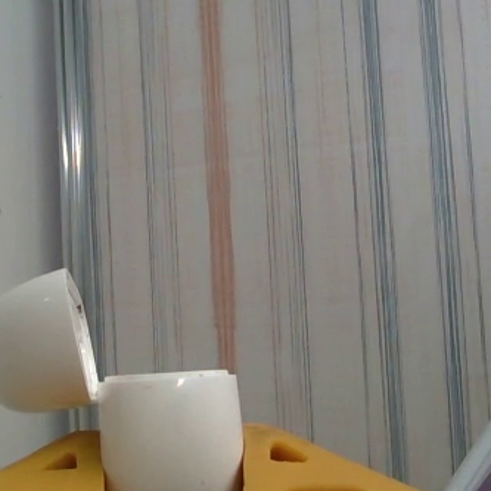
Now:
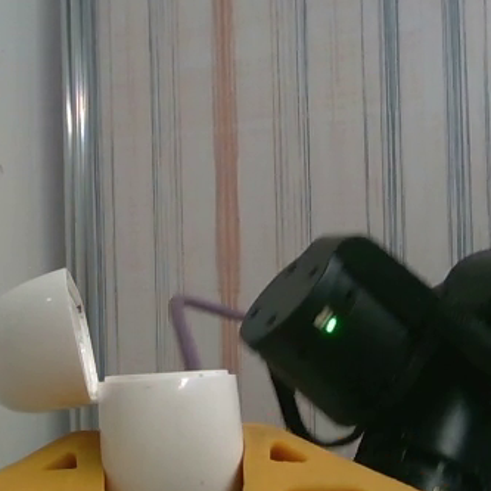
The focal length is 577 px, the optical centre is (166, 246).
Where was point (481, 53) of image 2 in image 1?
[461, 91]
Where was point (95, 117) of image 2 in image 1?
[90, 158]
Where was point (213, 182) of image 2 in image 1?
[206, 219]
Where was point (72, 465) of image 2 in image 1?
on the gripper
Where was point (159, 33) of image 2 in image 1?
[151, 76]
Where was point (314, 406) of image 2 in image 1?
hidden
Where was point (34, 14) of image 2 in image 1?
[30, 59]
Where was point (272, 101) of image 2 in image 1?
[261, 139]
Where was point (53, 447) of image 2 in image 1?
on the gripper
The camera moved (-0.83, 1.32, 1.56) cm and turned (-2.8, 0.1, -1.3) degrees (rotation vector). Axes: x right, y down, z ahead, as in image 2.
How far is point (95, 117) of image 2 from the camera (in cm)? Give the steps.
In image 1: (90, 158)
Lens distortion: small
Corrected for the turn = (90, 158) rotated by (2.8, -0.1, 1.3) degrees = (91, 127)
Shift in y = 127 - 117 = 10 px
Pixels from centre = 127 - 246 = -119 px
Depth = (focal length · move down - pixels from centre · move ahead) / shift = (577 · 1.32 - (-119) · 1.56) / 10 = (761.64 - (-185.64)) / 10 = 947.28 / 10 = 94.7 cm
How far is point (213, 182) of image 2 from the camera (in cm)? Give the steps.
In image 1: (206, 219)
Lens distortion: small
Corrected for the turn = (206, 219) rotated by (2.8, -0.1, 1.3) degrees = (206, 192)
Shift in y = 192 - 182 = 10 px
Pixels from centre = 192 - 246 = -54 px
Depth = (focal length · move down - pixels from centre · move ahead) / shift = (577 · 1.32 - (-54) · 1.56) / 10 = (761.64 - (-84.24)) / 10 = 845.88 / 10 = 84.6 cm
